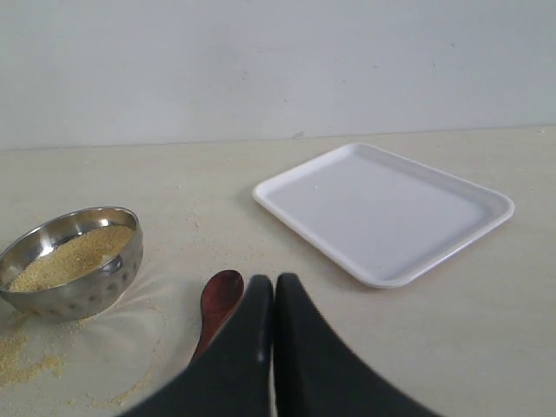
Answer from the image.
- gripper approach offset of the bowl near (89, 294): 23 centimeters
- sideways offset of the spoon from fingertips: Left: 5 centimeters
- gripper advance to level with the spoon: 24 centimeters
- the bowl left-right offset relative to the gripper: Left: 16 centimeters
